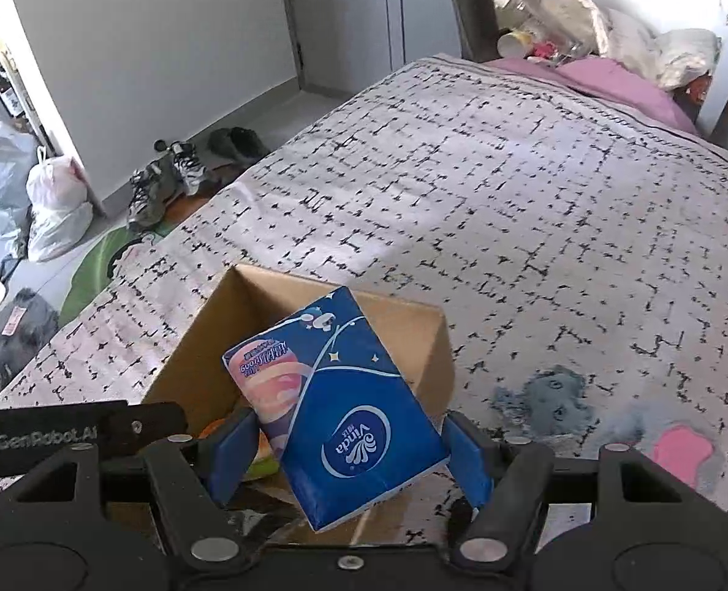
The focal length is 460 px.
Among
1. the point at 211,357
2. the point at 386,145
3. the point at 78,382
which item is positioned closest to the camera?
the point at 211,357

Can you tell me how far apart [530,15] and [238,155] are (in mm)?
948

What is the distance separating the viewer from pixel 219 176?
130.1cm

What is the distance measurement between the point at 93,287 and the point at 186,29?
2.810ft

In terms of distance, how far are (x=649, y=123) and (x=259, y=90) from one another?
1404mm

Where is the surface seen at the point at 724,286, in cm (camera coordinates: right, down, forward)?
(35.5, -1.2, 34.7)

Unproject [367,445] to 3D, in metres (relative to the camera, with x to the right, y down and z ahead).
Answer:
(0.001, 0.042, 0.124)

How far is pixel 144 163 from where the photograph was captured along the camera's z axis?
4.350 feet

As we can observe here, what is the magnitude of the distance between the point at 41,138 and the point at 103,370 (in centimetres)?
125.7

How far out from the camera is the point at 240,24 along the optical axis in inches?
53.12

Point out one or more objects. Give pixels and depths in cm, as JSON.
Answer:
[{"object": "grey-blue plush", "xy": [546, 397], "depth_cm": 29.1}, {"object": "blue Vinda tissue pack", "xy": [337, 413], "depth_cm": 12.8}]

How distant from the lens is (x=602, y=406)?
0.974 ft

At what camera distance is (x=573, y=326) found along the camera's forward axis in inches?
13.53

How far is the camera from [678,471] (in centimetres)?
19.6

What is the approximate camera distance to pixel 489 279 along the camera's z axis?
1.287ft

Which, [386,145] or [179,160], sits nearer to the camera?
[386,145]

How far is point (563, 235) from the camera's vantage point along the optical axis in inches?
16.48

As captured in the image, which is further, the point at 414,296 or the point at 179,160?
the point at 179,160
